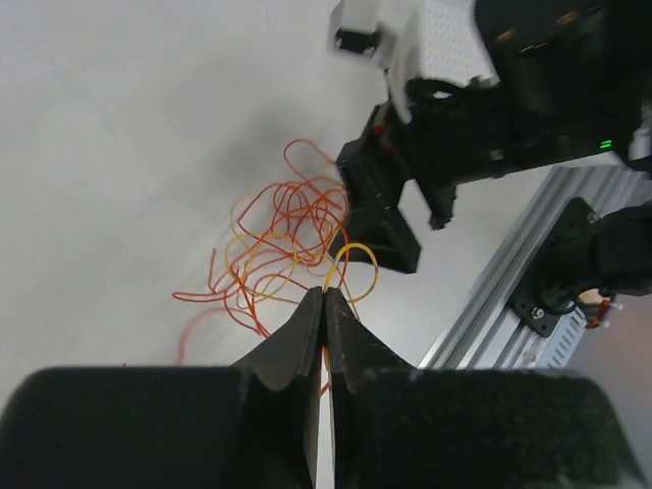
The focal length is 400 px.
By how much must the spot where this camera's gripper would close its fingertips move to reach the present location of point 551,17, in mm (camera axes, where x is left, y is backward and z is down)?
(-94, 0, -109)

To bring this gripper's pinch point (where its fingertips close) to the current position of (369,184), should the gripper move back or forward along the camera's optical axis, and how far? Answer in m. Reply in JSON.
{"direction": "forward", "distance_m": 0.080}

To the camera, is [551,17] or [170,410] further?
[551,17]

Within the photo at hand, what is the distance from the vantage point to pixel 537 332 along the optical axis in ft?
1.602

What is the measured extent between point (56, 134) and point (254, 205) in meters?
0.185

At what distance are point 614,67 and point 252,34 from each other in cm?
36.9

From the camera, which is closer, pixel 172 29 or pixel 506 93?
pixel 506 93

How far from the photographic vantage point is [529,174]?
522 mm

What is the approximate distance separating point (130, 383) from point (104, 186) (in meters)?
0.387

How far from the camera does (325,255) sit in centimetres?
42.3

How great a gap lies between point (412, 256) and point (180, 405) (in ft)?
0.824

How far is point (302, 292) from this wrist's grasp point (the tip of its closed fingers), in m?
0.264

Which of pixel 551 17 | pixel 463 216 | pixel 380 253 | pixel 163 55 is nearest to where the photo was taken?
pixel 551 17

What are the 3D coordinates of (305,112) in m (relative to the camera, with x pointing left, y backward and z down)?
(0.009, -0.436, -0.157)

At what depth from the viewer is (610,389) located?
520 millimetres

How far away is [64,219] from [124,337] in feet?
0.386

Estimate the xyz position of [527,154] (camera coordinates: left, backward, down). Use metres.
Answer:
(-0.120, -0.220, -0.058)

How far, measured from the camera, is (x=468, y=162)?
9.48 inches

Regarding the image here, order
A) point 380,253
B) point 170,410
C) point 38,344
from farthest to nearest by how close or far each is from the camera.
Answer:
1. point 38,344
2. point 380,253
3. point 170,410

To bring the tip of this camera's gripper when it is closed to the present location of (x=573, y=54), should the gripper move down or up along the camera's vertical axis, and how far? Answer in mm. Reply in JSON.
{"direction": "up", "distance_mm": 98}

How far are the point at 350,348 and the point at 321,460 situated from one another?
34 mm

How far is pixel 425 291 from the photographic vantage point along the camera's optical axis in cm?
45.4

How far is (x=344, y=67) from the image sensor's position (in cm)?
45.8

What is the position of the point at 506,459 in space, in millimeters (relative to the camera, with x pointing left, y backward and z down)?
(-15, -29, 15)

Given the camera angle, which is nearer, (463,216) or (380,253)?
(380,253)

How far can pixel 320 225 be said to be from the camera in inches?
16.74

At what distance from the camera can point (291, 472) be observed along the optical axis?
64 millimetres
